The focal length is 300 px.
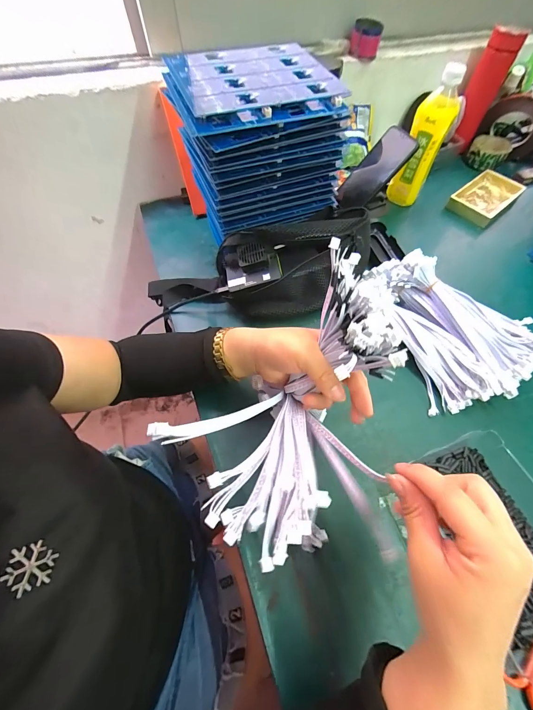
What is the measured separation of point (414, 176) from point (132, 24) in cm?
57.8

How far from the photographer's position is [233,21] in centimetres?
51.4

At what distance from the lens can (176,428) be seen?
0.248 m

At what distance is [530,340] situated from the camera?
1.206 ft

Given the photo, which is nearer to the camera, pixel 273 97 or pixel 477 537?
pixel 477 537

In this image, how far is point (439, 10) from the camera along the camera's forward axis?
59.5 centimetres

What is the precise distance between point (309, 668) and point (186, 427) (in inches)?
9.62

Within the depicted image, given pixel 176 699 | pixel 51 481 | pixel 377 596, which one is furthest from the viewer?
pixel 176 699

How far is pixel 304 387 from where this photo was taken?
11.42 inches

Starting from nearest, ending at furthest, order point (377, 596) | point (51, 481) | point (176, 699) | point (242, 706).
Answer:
point (51, 481) → point (377, 596) → point (176, 699) → point (242, 706)

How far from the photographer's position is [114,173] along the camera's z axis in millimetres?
564

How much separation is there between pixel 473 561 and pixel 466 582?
0.039ft

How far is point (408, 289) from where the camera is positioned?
44.1 centimetres

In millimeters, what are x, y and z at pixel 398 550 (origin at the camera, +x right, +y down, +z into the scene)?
(139, 204, 318)

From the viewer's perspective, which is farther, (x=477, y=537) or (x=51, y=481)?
(x=51, y=481)

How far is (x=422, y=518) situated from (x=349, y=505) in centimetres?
14.9

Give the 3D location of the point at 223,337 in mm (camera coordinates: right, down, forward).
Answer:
(-47, -21, 330)

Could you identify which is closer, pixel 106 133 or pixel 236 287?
pixel 236 287

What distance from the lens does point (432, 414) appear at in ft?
1.267

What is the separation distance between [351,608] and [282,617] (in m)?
0.068

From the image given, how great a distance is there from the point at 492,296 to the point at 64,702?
0.643 m

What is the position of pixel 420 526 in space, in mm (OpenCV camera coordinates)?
(106, 117, 206)

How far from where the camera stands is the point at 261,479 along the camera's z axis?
0.267 m
